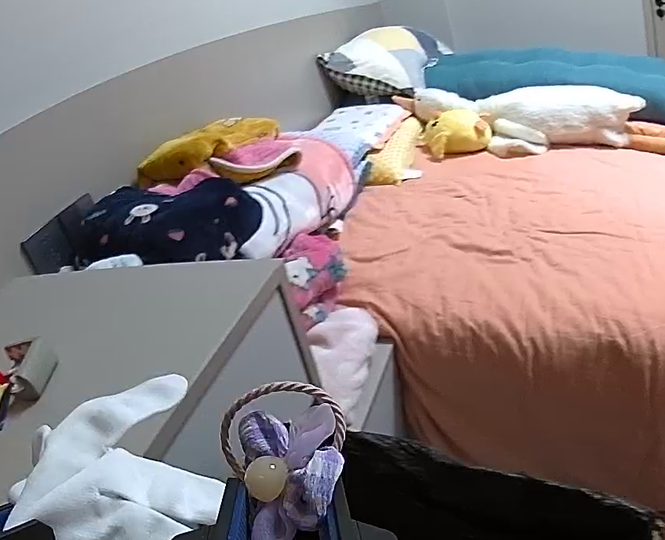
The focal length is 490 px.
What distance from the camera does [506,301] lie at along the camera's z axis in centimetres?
80.4

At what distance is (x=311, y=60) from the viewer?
1.708 m

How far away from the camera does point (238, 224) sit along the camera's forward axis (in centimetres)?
68.4

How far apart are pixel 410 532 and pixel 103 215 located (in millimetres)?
641

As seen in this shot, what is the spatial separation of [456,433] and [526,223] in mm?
473

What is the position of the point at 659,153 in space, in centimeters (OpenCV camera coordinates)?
(99.7, -40.8, 122.9)

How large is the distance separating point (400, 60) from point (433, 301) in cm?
129.0

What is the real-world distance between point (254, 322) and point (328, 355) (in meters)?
0.336

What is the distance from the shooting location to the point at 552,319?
75.4 cm

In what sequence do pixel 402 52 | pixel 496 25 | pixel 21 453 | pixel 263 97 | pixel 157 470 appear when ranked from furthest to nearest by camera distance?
1. pixel 496 25
2. pixel 402 52
3. pixel 263 97
4. pixel 21 453
5. pixel 157 470

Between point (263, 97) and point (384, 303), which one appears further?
point (263, 97)

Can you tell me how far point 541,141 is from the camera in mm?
1345

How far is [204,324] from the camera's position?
397 millimetres

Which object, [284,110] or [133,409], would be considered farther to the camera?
[284,110]

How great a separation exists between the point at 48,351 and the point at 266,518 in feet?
1.239

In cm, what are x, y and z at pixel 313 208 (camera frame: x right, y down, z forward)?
(-3.7, -12.2, 96.5)

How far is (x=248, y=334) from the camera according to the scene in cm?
40.7

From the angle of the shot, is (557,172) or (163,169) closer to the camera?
(163,169)

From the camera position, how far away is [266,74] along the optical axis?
55.24 inches

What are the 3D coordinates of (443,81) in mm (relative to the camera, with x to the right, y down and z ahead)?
(429, -736, 1750)

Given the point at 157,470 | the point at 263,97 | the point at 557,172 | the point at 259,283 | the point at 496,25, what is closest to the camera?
the point at 157,470

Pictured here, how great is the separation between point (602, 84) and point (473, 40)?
4.150 ft

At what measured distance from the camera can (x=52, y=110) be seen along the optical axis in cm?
72.8
